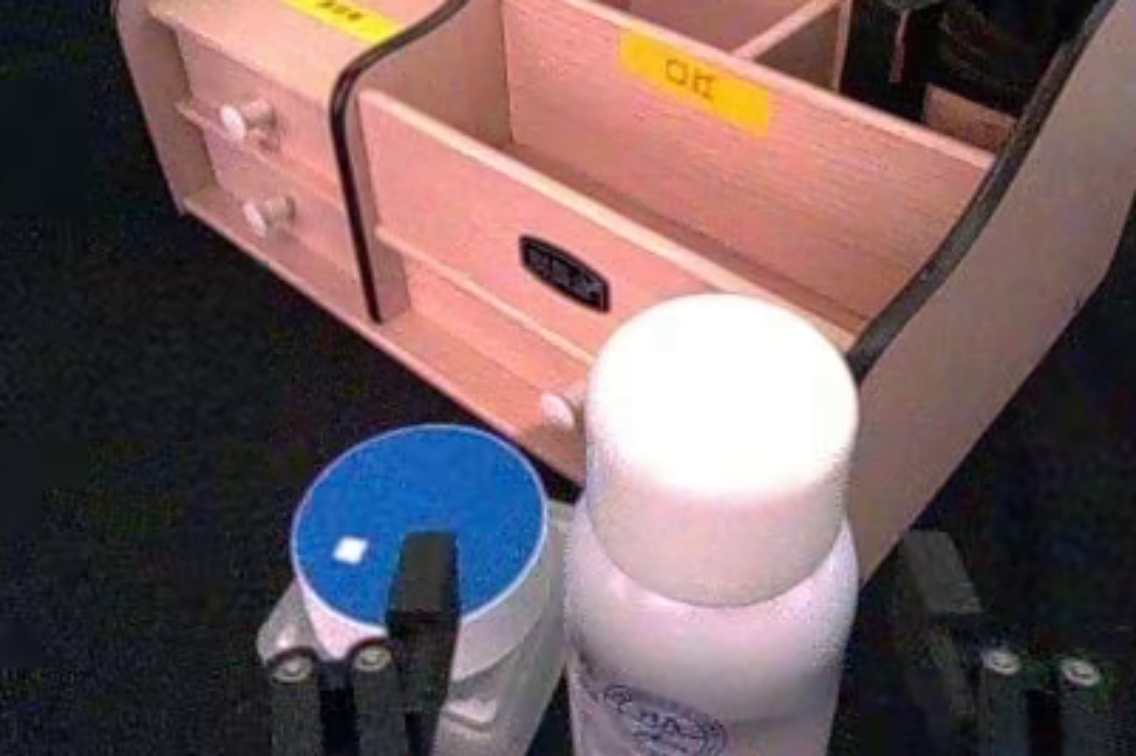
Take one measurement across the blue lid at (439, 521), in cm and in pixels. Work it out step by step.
Physical size ≈ 5.3 cm
Edge pixels: (293, 539), (546, 508)
Size in pixels = √((546 - 293)² + (539 - 508)²) = 255 px
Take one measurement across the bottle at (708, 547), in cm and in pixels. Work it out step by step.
Physical size ≈ 4.0 cm
Edge pixels: (570, 547), (854, 547)
Size in pixels = 854 - 570 = 284 px
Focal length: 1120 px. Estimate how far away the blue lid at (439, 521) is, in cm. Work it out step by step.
Depth = focal length · physical size / size in pixels = 1120 · 5.3 / 255 = 23.3 cm
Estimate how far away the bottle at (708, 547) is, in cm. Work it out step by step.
Depth = focal length · physical size / size in pixels = 1120 · 4.0 / 284 = 15.8 cm
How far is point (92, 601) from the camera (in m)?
0.282
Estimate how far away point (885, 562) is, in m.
0.293
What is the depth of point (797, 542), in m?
0.140
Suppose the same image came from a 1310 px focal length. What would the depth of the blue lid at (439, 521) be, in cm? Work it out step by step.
Depth = focal length · physical size / size in pixels = 1310 · 5.3 / 255 = 27.2 cm
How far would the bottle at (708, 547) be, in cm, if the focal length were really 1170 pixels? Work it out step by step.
Depth = focal length · physical size / size in pixels = 1170 · 4.0 / 284 = 16.5 cm
